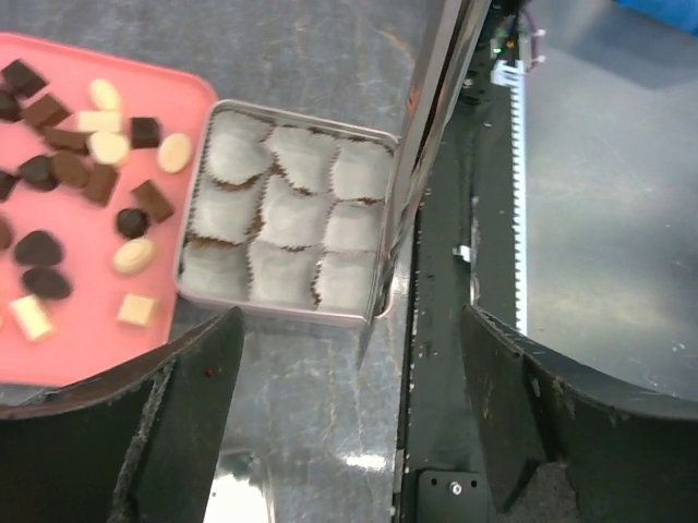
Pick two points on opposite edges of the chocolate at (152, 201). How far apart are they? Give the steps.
Actual size ≈ 3.9 cm
Endpoints: (139, 185), (166, 218)
Size in the image = sqrt((166 - 139)^2 + (218 - 185)^2) = 43 px
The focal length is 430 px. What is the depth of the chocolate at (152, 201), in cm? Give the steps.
Distance = focal length * actual size / size in the image = 430 * 3.9 / 43 = 39.0 cm
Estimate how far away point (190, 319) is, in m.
0.382
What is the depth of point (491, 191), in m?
0.487
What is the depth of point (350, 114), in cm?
47.2
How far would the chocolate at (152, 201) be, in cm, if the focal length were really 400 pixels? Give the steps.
Distance = focal length * actual size / size in the image = 400 * 3.9 / 43 = 36.3 cm
